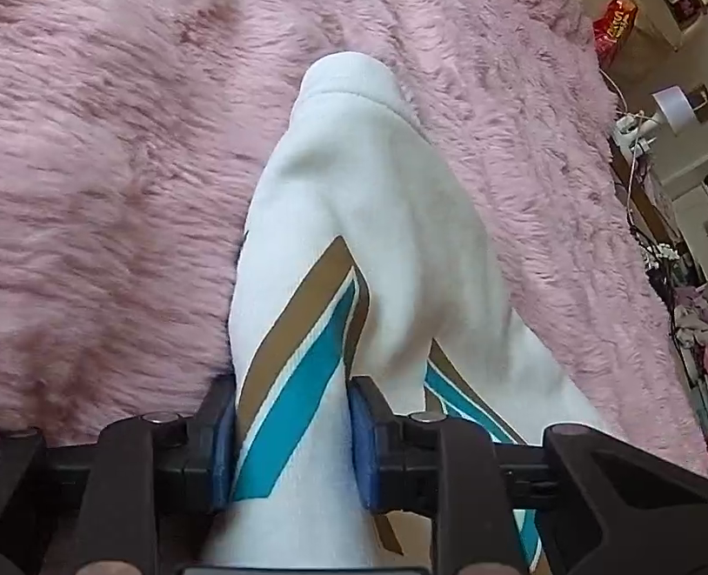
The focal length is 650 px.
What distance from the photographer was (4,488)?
2.78 inches

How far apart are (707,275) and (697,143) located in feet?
1.827

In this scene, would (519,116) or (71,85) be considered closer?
(71,85)

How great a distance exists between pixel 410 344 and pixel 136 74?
0.338 ft

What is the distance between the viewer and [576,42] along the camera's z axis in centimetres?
133.0

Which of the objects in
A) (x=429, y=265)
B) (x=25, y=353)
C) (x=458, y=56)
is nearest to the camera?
(x=25, y=353)

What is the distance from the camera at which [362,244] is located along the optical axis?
0.171 metres

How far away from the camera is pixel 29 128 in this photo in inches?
4.86

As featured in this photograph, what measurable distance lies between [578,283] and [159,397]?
1.245ft

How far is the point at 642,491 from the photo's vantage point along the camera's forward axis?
0.080 m

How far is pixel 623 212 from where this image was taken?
0.849 m

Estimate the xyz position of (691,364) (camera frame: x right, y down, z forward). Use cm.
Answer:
(117.9, 28.5, 204.6)

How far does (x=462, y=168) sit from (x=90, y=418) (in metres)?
0.274

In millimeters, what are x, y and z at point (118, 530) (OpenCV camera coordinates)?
(-27, 29, 68)

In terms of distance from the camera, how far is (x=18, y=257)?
0.110 metres

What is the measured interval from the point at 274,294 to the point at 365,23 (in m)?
0.269

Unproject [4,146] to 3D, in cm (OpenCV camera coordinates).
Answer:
(-7.1, -2.8, 11.6)

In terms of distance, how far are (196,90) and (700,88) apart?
8.403ft

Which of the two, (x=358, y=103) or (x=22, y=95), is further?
(x=358, y=103)

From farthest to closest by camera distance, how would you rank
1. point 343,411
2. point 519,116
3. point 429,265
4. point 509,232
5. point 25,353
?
1. point 519,116
2. point 509,232
3. point 429,265
4. point 343,411
5. point 25,353

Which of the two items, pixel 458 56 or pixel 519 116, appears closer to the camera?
pixel 458 56

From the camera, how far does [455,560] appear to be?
0.065m

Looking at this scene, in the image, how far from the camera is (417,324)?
17.4 cm
